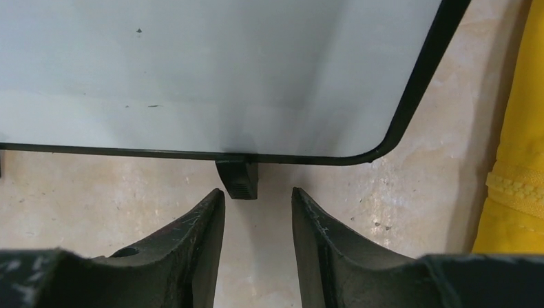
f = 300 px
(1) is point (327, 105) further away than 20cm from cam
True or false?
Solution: false
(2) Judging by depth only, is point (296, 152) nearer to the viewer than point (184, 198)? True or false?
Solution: true
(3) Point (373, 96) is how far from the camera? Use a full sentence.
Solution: Seen from the camera, point (373, 96) lies at a depth of 9.7cm.
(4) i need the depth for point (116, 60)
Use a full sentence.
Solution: The camera is separated from point (116, 60) by 9.3cm.
